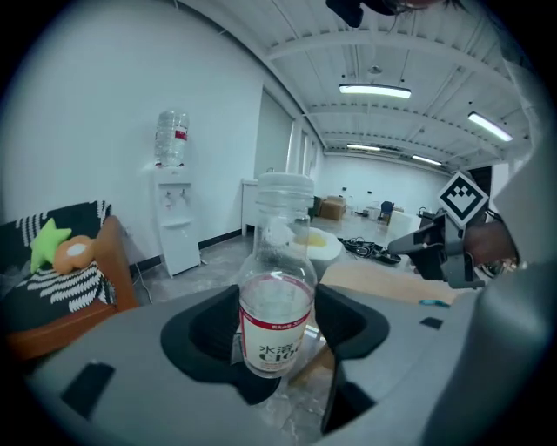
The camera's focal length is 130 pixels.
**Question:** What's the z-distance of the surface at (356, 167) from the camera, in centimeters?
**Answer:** about 490.6 cm

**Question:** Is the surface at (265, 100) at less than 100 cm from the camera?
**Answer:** no

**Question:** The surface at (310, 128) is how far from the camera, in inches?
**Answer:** about 138.4 in

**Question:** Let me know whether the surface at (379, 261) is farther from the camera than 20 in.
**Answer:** yes

